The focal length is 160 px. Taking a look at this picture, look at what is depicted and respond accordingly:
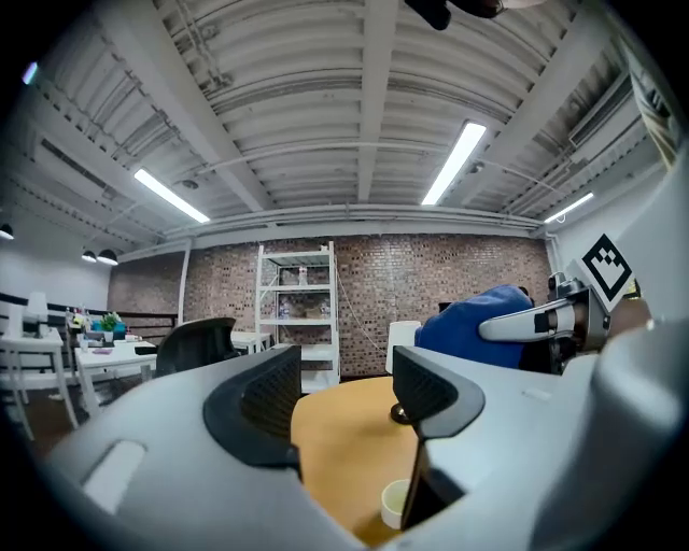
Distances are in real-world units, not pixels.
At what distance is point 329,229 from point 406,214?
1.24 meters

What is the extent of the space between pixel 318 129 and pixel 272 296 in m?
2.30

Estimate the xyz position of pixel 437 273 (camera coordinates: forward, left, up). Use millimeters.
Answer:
(2534, -1539, -57)

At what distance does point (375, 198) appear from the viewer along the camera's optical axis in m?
2.58

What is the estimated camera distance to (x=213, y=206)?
229.2 centimetres

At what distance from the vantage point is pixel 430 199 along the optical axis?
5.849ft

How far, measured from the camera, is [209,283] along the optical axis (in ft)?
8.16

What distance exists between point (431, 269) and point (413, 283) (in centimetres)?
40.8

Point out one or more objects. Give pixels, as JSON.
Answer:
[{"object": "mug", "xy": [395, 504]}]

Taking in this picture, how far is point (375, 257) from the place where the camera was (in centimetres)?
259.2

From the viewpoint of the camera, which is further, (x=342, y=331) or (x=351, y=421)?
(x=342, y=331)

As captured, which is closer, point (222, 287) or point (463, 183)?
point (463, 183)

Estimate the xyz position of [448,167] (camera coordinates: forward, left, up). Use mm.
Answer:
(1245, -972, 988)

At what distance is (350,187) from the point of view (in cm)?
230.7

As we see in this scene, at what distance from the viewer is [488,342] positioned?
0.457 feet

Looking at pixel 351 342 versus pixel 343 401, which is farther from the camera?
pixel 351 342

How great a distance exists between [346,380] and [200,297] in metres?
2.95

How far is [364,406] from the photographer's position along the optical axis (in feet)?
1.91
